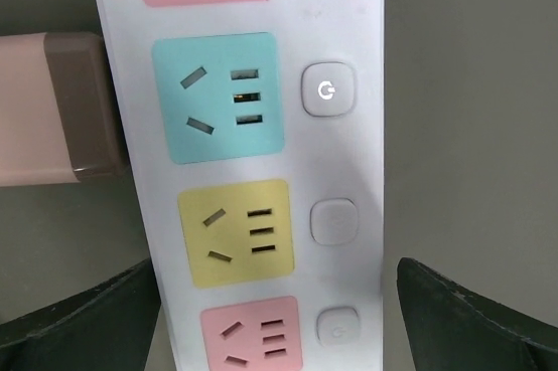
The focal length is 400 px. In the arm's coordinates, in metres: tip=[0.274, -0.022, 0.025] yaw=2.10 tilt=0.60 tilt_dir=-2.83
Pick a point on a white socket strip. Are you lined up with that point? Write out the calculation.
White socket strip: at (322, 12)
Spot straight below the gripper: (280, 264)
Offset right in the image ≈ 0.010 m
Offset up in the image ≈ 0.084 m
Image right, in the arm's axes = (cos(yaw), sin(yaw)) = (cos(2.10), sin(2.10)) = (-0.505, 0.863)
Image up, in the arm's axes = (-sin(yaw), cos(yaw)) = (-0.863, -0.505)
Move = offset right * image right + offset up * image up = 0.010 * (-0.505, 0.863) + 0.084 * (-0.863, -0.505) = (-0.078, -0.034) m
Goal = tip + move = (0.274, -0.022) + (-0.078, -0.034) = (0.196, -0.056) m
Length of the move = sqrt((-0.078)^2 + (-0.034)^2) = 0.085 m
Lined up (within 0.02 m)? 0.085 >= 0.02, so no
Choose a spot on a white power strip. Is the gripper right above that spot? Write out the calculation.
White power strip: at (248, 67)
Spot straight below the gripper: (280, 264)
Offset right in the image ≈ -0.011 m
Offset up in the image ≈ 0.069 m
Image right, in the arm's axes = (cos(yaw), sin(yaw)) = (cos(2.10), sin(2.10)) = (-0.505, 0.863)
Image up, in the arm's axes = (-sin(yaw), cos(yaw)) = (-0.863, -0.505)
Move = offset right * image right + offset up * image up = -0.011 * (-0.505, 0.863) + 0.069 * (-0.863, -0.505) = (-0.054, -0.044) m
Goal = tip + move = (0.274, -0.022) + (-0.054, -0.044) = (0.220, -0.066) m
Length of the move = sqrt((-0.054)^2 + (-0.044)^2) = 0.070 m
Lined up (within 0.02 m)? 0.070 >= 0.02, so no
